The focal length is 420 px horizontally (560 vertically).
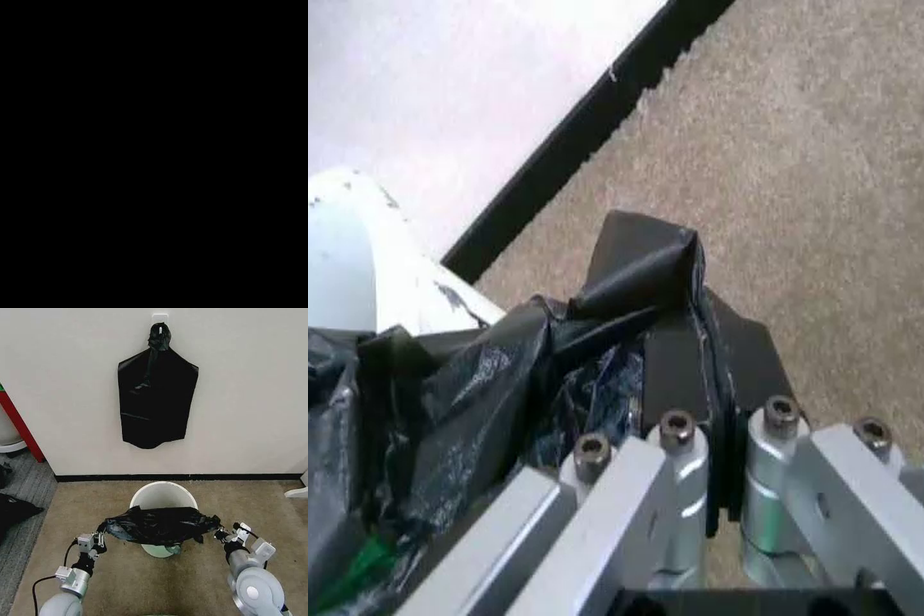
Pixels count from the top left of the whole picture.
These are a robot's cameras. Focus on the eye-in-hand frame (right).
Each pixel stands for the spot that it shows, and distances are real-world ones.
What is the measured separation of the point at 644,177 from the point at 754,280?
173 mm

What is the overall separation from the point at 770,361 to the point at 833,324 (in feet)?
0.79

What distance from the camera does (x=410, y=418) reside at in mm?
117

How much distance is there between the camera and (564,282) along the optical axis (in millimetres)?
505

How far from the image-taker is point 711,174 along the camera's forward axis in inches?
16.55

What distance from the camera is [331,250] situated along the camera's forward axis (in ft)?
0.81

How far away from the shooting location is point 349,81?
1.373 ft

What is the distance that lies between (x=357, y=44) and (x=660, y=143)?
0.982 ft

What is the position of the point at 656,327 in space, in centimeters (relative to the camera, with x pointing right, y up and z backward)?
(1.2, -0.4, -12.5)

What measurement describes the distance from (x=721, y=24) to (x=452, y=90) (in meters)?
0.30

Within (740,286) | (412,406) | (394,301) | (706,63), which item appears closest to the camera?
(412,406)

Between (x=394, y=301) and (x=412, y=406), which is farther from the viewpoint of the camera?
(x=394, y=301)

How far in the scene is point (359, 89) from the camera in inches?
16.73

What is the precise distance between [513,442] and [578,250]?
398 millimetres

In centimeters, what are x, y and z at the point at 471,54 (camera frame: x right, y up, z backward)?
(-14.4, 19.1, -43.3)

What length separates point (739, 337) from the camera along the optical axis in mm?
116

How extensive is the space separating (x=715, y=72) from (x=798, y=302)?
0.23 m

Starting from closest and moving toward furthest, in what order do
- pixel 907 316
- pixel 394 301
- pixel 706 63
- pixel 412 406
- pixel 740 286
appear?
pixel 412 406 < pixel 394 301 < pixel 907 316 < pixel 740 286 < pixel 706 63

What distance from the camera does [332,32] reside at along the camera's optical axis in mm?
392

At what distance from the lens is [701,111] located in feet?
1.48

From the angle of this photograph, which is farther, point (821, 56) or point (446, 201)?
point (446, 201)

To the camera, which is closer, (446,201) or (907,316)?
(907,316)

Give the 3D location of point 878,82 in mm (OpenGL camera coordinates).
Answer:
(226, 145, -338)
